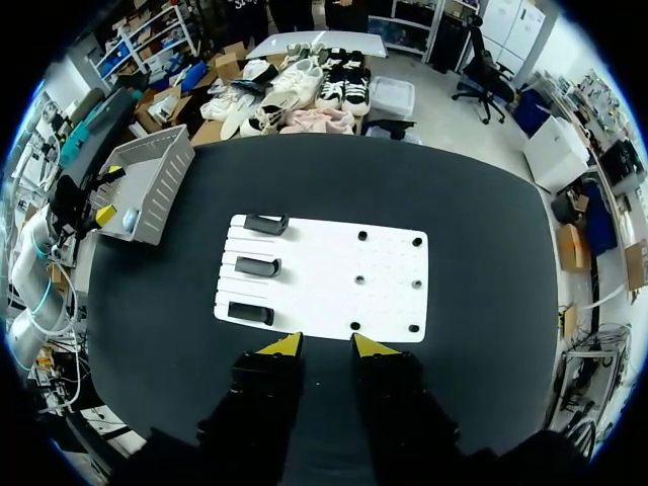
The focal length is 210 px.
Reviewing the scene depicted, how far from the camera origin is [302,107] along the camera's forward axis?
69.5 cm

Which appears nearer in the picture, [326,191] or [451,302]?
[451,302]

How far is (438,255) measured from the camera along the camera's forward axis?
0.29 meters

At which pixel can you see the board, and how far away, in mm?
[324, 273], 285 mm

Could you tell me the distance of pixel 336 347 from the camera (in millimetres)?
266

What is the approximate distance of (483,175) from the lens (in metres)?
0.34

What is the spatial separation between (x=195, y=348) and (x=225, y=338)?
0.06 m

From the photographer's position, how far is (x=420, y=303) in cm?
27.1

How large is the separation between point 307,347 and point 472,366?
0.26m

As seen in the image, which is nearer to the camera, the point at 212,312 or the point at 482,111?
the point at 212,312

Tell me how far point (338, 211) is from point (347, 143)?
14.5 centimetres

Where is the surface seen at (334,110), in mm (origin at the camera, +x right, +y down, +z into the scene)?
(21, -481, 599)

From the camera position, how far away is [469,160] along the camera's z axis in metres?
0.35

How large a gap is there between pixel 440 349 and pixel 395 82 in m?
1.67

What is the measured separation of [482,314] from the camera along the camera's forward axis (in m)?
0.27

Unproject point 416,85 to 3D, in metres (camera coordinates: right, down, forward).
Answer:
(0.898, -1.721, 1.530)

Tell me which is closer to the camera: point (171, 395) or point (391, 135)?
point (171, 395)

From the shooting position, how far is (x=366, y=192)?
323 millimetres
